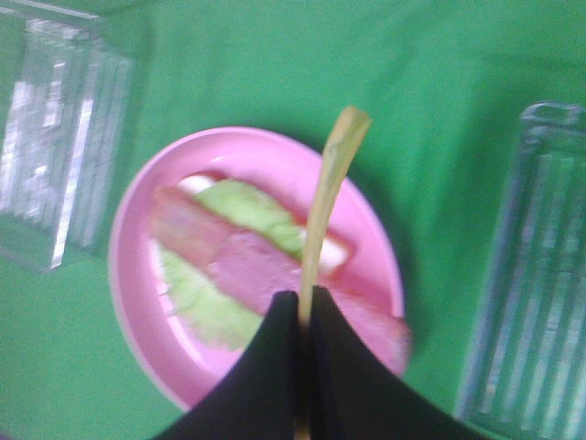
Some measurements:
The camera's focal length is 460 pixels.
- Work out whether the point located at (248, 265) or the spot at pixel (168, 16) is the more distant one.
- The spot at pixel (168, 16)
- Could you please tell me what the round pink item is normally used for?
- It is a plate, which is normally used for holding or serving food.
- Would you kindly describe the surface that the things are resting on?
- They are resting on a plain green surface.
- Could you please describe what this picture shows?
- The picture looks down on a pink plate holding long pinkish-red and leafy light green food-like items, with a clear or greyish container on either side and a pale, slender tool with a dark base reaching over the plate.
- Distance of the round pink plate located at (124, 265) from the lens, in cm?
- About 33.8 centimetres
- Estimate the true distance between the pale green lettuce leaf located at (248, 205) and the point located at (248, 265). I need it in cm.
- About 3.9 centimetres
